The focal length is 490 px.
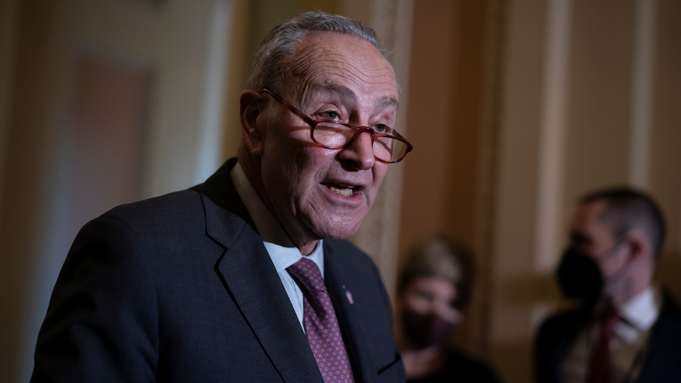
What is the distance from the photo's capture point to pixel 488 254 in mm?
3395

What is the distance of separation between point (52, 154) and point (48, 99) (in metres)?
0.32

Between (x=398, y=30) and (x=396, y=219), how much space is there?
1063mm

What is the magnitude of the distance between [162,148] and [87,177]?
1.62 ft

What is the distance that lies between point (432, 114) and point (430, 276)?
1.22 m

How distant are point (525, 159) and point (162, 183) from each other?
8.07ft

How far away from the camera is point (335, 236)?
111 cm

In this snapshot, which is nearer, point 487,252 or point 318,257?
point 318,257

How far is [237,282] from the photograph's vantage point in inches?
40.7

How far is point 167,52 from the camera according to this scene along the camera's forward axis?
3.34 meters

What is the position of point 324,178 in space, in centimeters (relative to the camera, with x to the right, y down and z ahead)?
(-4, -3, 110)

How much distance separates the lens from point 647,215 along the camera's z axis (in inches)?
110

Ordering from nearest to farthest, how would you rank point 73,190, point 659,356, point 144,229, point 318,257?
1. point 144,229
2. point 318,257
3. point 659,356
4. point 73,190

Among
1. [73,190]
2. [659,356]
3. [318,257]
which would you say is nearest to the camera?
[318,257]

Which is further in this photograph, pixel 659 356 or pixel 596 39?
pixel 596 39

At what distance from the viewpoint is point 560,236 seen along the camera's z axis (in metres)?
3.34

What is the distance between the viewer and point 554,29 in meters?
3.30

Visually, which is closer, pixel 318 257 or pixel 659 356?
pixel 318 257

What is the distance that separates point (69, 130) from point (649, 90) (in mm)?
3596

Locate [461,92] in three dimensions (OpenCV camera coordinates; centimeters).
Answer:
(86, -70, 351)

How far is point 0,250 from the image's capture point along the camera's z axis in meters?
2.72

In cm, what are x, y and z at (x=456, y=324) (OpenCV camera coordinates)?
(65, 74, 275)

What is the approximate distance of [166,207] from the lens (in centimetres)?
104
